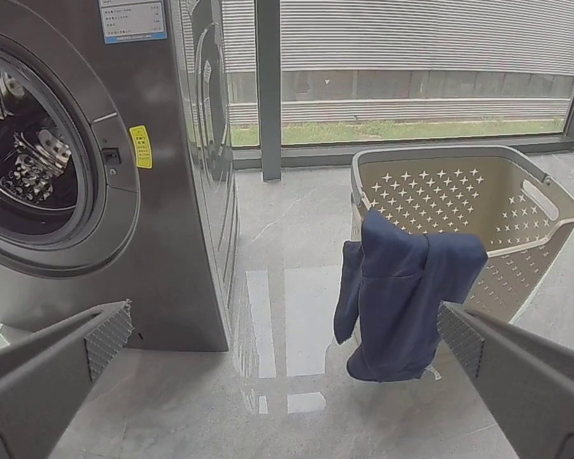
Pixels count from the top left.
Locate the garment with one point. (403, 293)
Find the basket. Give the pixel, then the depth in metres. (481, 199), 0.682 m
